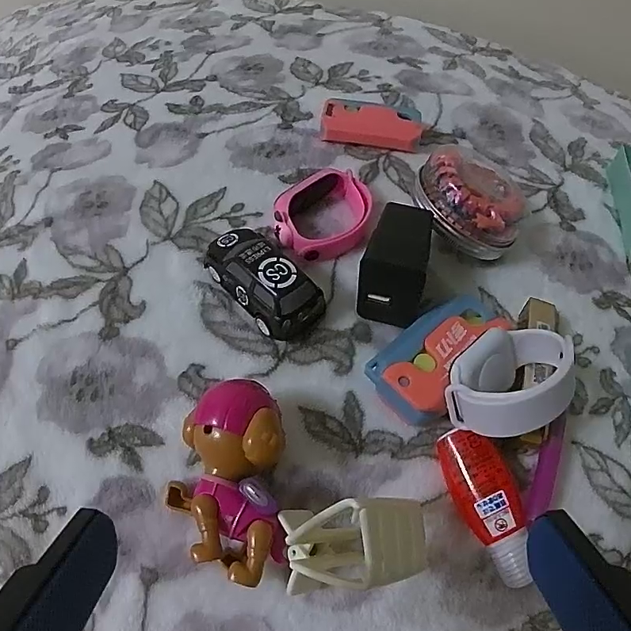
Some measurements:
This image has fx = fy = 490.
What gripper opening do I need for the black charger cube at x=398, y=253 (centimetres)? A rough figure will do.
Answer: Around 3 cm, I'd say.
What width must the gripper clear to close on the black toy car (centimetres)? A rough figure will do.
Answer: My estimate is 3 cm.
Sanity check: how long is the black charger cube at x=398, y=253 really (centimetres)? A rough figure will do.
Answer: About 6 cm, I think.
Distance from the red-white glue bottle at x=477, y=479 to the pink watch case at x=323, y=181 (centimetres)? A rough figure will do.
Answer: About 19 cm, straight-line.
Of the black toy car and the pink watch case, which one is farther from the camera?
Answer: The pink watch case lies farther out.
